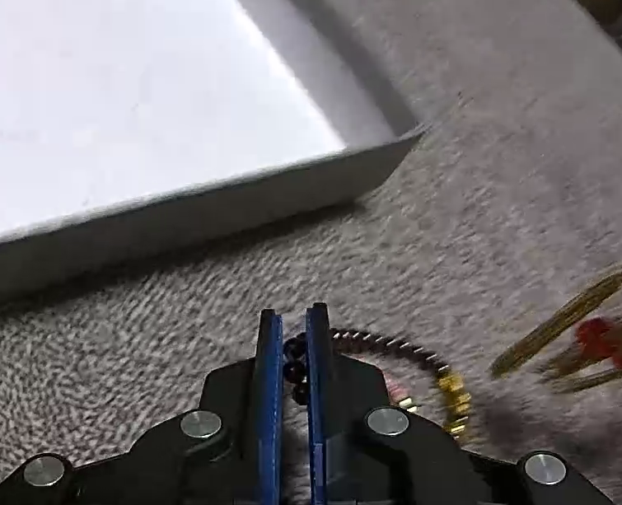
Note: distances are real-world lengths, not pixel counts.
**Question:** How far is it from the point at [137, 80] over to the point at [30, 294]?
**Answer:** About 9.8 cm, straight-line.

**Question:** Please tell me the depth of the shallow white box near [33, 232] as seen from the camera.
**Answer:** The shallow white box near [33, 232] sits about 9.4 cm away.

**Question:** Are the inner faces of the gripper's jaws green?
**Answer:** No, the inner faces of the gripper's jaws are blue.

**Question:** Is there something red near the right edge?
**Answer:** Yes, there is something red near the right edge.

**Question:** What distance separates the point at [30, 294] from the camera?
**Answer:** I'd estimate 12.2 cm.

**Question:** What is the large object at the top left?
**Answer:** It is a shallow, open box or tray with a white inside.

